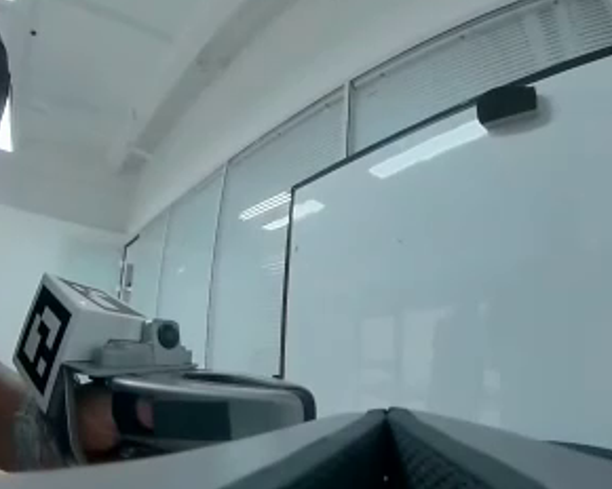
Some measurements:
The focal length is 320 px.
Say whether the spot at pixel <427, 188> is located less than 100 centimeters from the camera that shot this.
Yep.
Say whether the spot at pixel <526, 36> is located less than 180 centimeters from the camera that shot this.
Yep.
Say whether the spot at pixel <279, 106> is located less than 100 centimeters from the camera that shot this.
Nope.
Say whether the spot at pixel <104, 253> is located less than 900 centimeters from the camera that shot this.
Yep.
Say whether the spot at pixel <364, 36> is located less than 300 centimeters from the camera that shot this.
Yep.
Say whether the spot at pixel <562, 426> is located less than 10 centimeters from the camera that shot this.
Nope.
